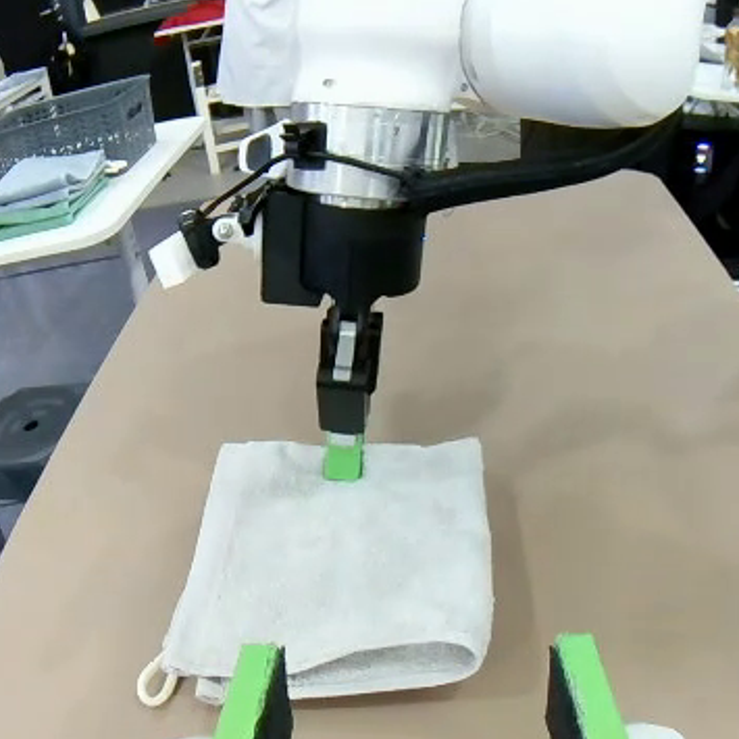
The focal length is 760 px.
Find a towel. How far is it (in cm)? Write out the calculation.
Position in the image: (363, 575)
Opposite edges: (189, 574), (491, 562)
Apparent size = sqrt((491 - 189)^2 + (574 - 562)^2) = 302 px
True size ≈ 18.2 cm
Distance from the camera = focal length * true size / apparent size = 760 * 18.2 / 302 = 45.8 cm
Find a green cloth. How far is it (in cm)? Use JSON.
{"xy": [11, 223], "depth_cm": 95.3}
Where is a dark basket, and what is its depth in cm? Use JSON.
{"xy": [109, 117], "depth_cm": 106.2}
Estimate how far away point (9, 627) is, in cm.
42.5
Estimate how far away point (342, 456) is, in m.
0.454
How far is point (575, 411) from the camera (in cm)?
54.2
